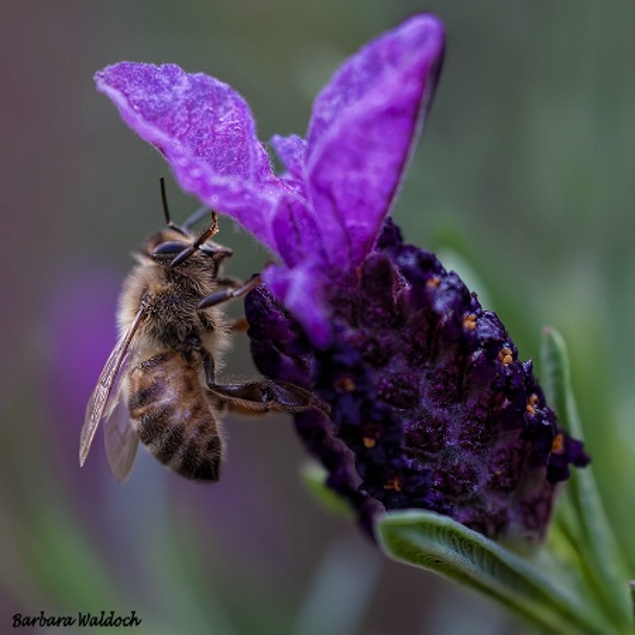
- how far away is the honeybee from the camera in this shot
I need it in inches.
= 3.6
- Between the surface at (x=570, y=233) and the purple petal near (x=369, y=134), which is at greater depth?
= surface at (x=570, y=233)
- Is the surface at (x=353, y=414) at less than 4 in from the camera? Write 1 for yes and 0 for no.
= 1
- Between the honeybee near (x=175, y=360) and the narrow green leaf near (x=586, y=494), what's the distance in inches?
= 1.0
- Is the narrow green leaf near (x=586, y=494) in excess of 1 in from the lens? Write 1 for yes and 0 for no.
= 1
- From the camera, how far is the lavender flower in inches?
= 3.0
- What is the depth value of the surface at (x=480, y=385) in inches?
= 3.1
